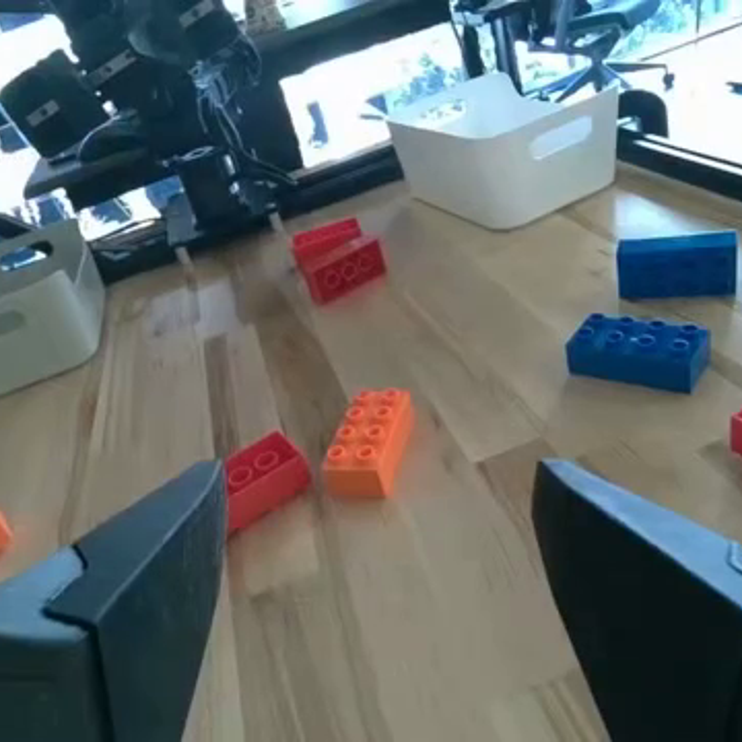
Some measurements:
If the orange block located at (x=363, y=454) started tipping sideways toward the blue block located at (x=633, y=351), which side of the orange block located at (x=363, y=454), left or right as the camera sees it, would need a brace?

Right.

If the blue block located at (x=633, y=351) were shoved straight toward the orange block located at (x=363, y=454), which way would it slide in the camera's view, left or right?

Left.

